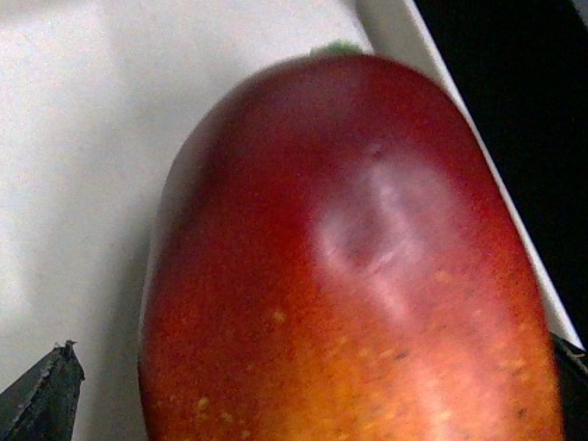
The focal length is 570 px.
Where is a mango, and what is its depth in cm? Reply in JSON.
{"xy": [352, 325], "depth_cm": 6.7}
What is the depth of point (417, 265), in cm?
6.9
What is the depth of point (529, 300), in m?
0.073
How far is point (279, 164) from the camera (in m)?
0.075
